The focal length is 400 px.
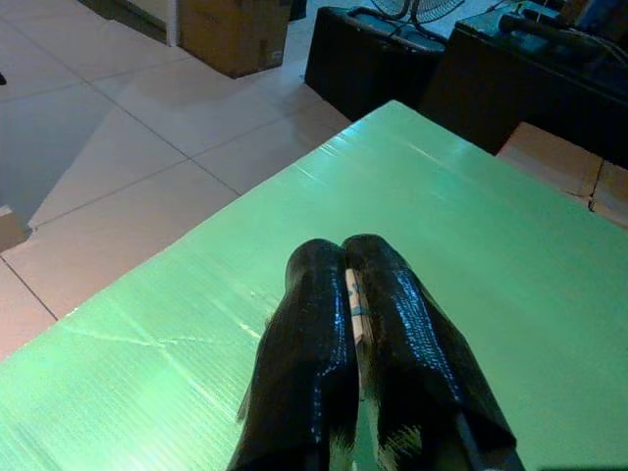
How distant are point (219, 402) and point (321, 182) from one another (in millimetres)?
190

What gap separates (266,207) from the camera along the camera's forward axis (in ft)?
0.959

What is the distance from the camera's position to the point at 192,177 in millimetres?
1054

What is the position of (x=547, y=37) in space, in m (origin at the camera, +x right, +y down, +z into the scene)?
(0.463, -0.388, 0.788)

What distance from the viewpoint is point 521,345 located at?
0.263 m

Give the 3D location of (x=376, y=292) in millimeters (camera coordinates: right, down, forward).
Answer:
(11, 11, 73)

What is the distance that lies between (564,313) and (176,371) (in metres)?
0.271

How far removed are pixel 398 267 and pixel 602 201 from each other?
0.691 metres

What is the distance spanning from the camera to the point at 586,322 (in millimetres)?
292

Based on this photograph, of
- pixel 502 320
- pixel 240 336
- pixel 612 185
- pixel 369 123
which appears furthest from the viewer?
pixel 612 185

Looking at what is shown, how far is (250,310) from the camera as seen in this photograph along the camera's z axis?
0.762 feet

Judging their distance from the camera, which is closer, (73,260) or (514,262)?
(514,262)

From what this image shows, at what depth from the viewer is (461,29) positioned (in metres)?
0.791

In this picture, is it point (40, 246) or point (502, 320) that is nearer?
point (502, 320)

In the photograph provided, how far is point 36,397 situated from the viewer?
0.587 feet

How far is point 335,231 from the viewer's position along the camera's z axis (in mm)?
293

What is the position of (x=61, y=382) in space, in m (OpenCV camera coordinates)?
(-0.118, 0.070, 0.185)

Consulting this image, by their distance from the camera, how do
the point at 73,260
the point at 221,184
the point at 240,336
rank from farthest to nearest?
the point at 221,184
the point at 73,260
the point at 240,336

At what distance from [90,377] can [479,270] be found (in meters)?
0.261

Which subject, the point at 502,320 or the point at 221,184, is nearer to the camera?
the point at 502,320

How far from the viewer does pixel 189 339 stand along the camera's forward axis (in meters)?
0.212

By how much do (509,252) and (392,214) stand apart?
102mm

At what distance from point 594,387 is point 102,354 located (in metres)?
0.294
